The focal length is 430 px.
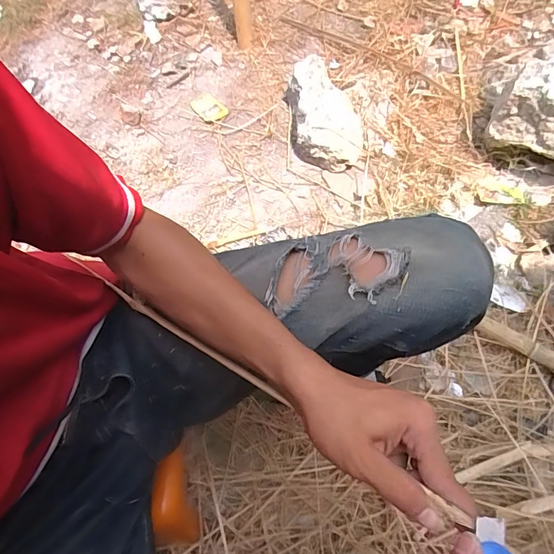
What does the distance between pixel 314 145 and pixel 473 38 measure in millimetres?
615

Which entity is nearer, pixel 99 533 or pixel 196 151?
pixel 99 533

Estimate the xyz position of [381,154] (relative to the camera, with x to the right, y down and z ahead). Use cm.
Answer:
(26.4, -30.9, 107.6)

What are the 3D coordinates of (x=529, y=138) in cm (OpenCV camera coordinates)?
(55.3, -30.3, 93.3)

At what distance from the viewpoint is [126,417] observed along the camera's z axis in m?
0.452

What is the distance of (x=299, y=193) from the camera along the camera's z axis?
1044mm

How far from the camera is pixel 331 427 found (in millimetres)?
305

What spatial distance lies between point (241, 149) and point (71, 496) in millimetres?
877

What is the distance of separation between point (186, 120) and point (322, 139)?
0.377 meters

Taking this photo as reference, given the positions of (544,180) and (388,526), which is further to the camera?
(544,180)

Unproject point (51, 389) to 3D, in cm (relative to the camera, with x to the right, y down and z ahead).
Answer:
(-20.5, 10.2, 38.7)

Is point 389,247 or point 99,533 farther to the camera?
point 99,533

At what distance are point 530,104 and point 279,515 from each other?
933 mm

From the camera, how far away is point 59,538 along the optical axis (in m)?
0.394

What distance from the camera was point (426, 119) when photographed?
3.660 feet

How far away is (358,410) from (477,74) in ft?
3.851

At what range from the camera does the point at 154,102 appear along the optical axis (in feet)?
3.793

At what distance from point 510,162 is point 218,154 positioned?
2.302 ft

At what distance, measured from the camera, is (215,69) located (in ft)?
3.922

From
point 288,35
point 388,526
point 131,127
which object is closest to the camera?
point 388,526

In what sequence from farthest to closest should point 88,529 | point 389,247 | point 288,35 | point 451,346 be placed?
point 288,35
point 451,346
point 88,529
point 389,247

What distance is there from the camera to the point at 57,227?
1.128ft

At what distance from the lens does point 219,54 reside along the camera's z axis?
1.207 metres
